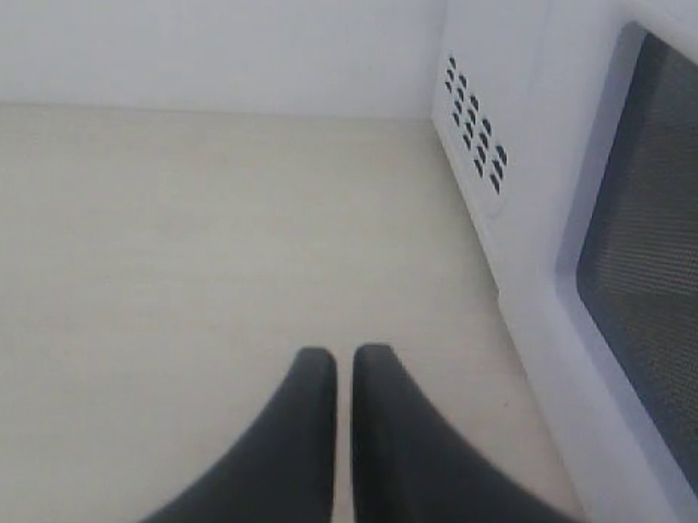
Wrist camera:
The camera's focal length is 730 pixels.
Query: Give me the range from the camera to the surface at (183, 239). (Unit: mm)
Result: 487 mm
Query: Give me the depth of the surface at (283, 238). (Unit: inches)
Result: 19.6 in
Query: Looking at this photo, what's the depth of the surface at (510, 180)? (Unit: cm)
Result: 40.7 cm
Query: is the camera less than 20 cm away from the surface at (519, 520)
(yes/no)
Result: Yes
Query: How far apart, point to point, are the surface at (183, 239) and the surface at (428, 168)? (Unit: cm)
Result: 21.7 cm
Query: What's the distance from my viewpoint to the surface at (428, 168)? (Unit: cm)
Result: 59.9 cm
